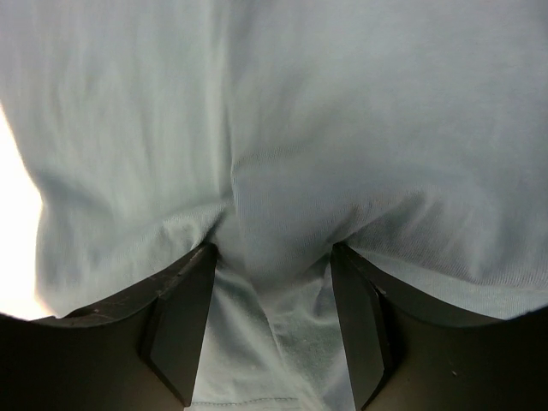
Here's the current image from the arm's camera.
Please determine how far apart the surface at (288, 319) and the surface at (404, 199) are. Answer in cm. 7.3 cm or so.
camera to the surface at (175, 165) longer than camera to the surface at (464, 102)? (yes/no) Yes.
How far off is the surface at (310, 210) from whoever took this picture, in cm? The depth is 13.1 cm.
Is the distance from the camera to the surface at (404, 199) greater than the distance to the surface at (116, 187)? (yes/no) No.
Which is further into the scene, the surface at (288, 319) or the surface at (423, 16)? The surface at (288, 319) is deeper.
